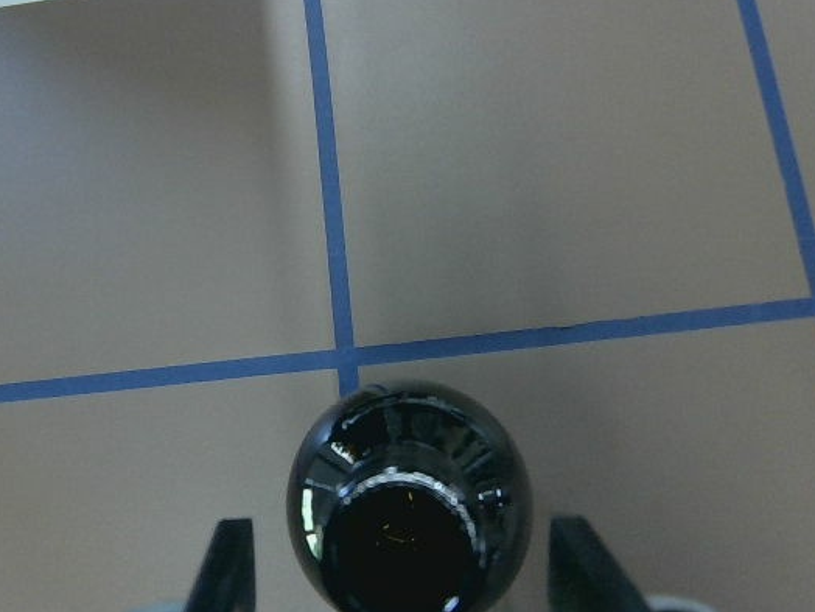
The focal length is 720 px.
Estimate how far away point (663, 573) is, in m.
0.337
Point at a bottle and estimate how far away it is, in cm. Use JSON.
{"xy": [409, 502], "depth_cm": 11.7}
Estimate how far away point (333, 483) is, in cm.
19.2
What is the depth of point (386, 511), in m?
0.117
